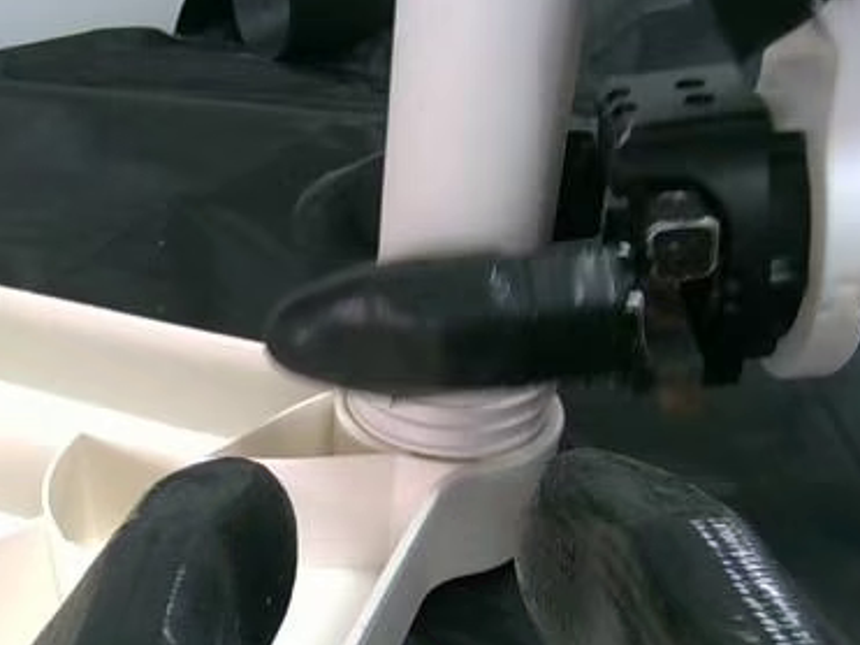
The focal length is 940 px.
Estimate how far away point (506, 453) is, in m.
0.200
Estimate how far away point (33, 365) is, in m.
0.253
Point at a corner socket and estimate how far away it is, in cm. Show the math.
Pixel: (453, 418)
Opposite edges: (344, 429), (562, 421)
Apparent size = √((562 - 344)² + (429 - 421)²) = 218 px
Real size ≈ 4.8 cm
Distance = focal length × real size / apparent size = 940 × 4.8 / 218 = 20.7 cm
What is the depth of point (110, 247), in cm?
38.1
